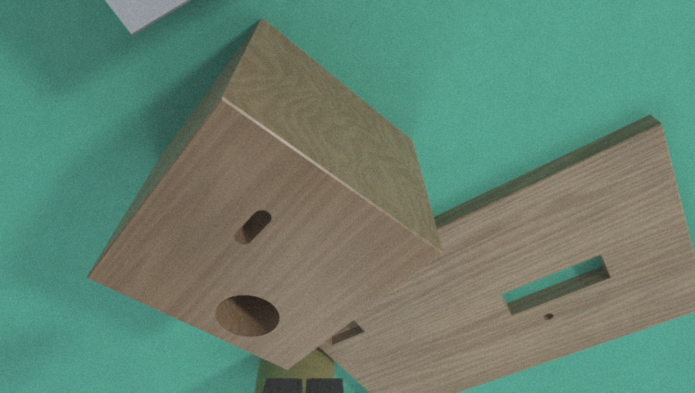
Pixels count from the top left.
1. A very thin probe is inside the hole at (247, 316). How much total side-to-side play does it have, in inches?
0.9 inches
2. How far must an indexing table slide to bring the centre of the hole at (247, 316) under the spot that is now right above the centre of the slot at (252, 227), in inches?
1.6 inches
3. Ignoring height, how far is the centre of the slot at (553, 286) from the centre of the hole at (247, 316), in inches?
6.1 inches
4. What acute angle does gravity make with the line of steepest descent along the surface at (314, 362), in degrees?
0°
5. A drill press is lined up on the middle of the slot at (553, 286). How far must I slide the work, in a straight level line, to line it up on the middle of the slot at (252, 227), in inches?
6.6 inches
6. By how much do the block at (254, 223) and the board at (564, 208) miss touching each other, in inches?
0.8 inches
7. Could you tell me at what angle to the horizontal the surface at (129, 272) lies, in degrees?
0°
